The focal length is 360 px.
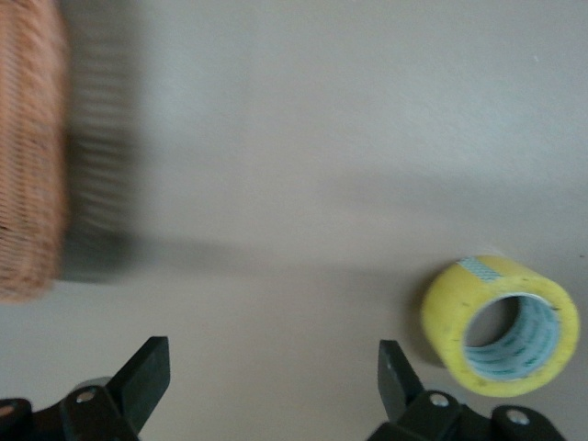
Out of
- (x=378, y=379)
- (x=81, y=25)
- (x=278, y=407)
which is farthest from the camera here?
(x=278, y=407)

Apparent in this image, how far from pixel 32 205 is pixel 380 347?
23.6 cm

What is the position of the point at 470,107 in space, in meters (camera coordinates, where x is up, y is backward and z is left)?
(0.097, -0.294, -0.145)

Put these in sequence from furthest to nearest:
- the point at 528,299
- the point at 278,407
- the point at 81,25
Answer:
the point at 278,407
the point at 528,299
the point at 81,25

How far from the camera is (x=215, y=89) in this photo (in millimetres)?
285

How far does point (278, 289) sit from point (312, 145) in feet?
0.432

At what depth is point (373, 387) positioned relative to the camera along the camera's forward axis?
0.350 m

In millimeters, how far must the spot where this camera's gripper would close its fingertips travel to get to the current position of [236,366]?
196

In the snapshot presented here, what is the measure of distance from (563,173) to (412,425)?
313 millimetres

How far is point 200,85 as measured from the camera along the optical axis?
28.3cm

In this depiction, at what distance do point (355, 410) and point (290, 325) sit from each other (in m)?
0.114

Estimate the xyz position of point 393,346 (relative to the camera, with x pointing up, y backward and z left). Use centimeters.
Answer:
(-4.9, -14.1, -3.8)

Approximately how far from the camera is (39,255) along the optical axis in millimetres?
240

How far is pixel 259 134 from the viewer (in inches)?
11.57

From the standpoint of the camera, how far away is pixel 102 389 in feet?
0.360

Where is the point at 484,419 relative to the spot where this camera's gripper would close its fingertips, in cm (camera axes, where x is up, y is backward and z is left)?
(0.5, 6.1, -6.5)

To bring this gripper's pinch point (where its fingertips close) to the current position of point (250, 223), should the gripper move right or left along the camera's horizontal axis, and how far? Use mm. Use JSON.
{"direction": "left", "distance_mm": 30}

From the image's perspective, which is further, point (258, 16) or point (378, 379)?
point (258, 16)

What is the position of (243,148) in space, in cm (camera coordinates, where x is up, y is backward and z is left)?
(6.3, -29.6, 4.5)

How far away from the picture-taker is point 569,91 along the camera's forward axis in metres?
0.293

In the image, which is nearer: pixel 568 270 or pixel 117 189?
pixel 117 189

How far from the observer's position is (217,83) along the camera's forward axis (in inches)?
11.17

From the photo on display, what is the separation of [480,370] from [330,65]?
11.20 inches

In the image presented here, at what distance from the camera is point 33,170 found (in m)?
0.228

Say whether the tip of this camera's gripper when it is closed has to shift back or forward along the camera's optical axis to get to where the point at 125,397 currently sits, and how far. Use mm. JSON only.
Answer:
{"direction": "back", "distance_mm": 50}

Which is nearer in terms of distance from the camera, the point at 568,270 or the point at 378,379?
the point at 378,379

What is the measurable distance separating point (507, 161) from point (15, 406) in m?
0.348
